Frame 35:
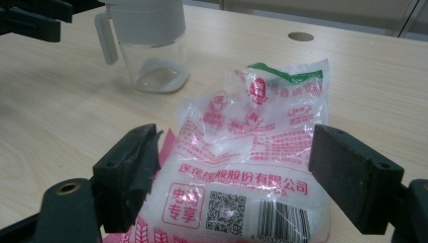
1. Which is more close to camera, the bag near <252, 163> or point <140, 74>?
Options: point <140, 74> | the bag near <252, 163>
the bag near <252, 163>
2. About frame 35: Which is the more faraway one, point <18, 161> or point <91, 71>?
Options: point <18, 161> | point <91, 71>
point <91, 71>
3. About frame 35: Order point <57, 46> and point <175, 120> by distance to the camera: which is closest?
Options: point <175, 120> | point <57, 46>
point <175, 120>
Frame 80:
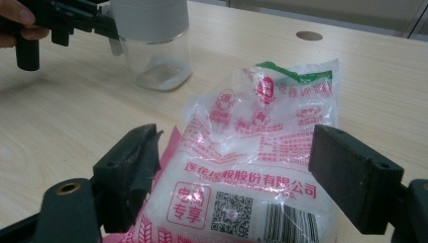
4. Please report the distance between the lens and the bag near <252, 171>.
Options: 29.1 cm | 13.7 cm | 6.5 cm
13.7 cm
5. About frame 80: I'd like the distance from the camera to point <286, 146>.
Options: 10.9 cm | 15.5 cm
15.5 cm
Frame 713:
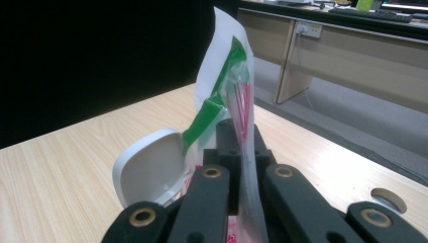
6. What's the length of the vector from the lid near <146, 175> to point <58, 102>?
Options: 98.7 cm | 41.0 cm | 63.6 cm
63.6 cm
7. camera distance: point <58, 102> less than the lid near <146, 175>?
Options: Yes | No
No
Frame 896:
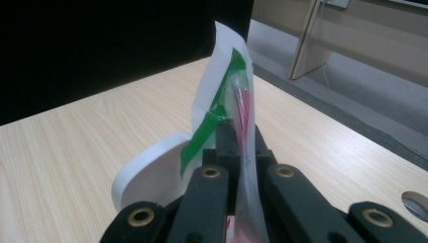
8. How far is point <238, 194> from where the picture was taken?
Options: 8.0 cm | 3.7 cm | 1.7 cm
8.0 cm
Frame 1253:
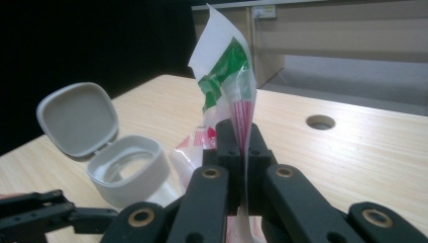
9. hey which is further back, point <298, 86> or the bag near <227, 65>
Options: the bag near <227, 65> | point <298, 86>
point <298, 86>
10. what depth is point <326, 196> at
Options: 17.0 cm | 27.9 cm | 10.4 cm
27.9 cm
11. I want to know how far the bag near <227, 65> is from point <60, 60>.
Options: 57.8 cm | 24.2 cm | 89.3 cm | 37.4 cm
89.3 cm
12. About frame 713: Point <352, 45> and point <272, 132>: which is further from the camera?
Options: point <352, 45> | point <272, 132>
point <352, 45>
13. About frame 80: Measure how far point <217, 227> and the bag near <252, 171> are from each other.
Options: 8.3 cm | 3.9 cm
3.9 cm
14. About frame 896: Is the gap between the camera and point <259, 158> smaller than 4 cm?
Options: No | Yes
No
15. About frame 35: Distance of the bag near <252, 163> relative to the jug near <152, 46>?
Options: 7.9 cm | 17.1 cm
17.1 cm
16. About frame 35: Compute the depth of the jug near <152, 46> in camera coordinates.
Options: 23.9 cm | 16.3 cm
23.9 cm
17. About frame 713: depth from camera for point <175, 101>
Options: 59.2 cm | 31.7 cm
59.2 cm
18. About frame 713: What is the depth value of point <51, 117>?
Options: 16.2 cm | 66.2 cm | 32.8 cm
66.2 cm
